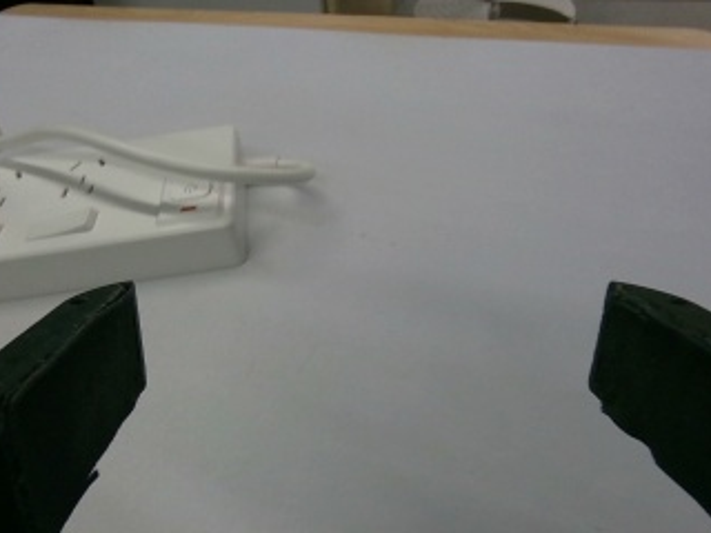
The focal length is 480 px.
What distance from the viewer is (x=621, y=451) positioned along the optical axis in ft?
0.50

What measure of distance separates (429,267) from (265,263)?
0.07 meters

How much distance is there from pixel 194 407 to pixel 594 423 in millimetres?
133

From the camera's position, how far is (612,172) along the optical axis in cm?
25.0

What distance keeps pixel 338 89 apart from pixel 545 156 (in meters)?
0.15

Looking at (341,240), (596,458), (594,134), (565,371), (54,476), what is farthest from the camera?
(594,134)

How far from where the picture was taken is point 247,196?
25.1 cm

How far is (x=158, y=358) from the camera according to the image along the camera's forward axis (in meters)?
0.18

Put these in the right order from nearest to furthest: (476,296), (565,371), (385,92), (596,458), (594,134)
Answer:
(596,458), (565,371), (476,296), (594,134), (385,92)

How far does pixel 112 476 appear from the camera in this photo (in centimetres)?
15.0

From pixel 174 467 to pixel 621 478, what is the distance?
0.14 m

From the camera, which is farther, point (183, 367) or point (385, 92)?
point (385, 92)

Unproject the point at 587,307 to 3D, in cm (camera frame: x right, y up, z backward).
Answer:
(8.8, -1.6, -19.1)

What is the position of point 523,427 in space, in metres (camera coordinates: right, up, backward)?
(0.053, -0.052, -0.158)

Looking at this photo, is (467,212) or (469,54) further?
(469,54)

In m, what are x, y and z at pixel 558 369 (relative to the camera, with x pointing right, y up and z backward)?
(0.070, -0.036, -0.172)

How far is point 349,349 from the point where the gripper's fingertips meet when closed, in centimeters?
7.2

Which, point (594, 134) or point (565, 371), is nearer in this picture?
point (565, 371)

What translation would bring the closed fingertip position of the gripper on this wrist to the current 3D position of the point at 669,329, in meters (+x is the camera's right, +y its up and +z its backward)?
(0.048, -0.001, 0.035)

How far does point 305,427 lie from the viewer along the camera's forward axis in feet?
0.52

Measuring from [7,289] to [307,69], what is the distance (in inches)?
9.87

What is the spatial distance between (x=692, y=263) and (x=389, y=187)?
133mm

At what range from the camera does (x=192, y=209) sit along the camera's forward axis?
0.669ft

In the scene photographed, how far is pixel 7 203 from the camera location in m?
0.22

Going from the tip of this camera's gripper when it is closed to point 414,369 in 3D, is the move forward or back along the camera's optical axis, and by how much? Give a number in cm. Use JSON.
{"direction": "forward", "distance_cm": 6.1}

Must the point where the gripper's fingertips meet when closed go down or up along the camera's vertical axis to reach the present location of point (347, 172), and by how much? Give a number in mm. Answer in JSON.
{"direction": "up", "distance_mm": 60}

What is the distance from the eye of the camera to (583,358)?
0.17 m
